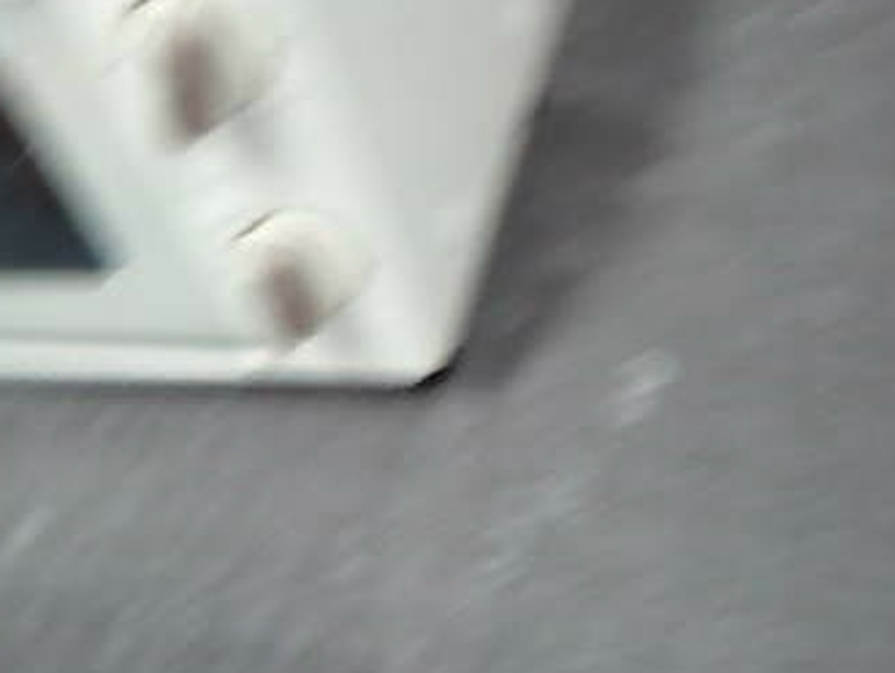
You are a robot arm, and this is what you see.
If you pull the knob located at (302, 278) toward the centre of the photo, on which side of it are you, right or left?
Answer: Right
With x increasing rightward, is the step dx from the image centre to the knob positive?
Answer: No
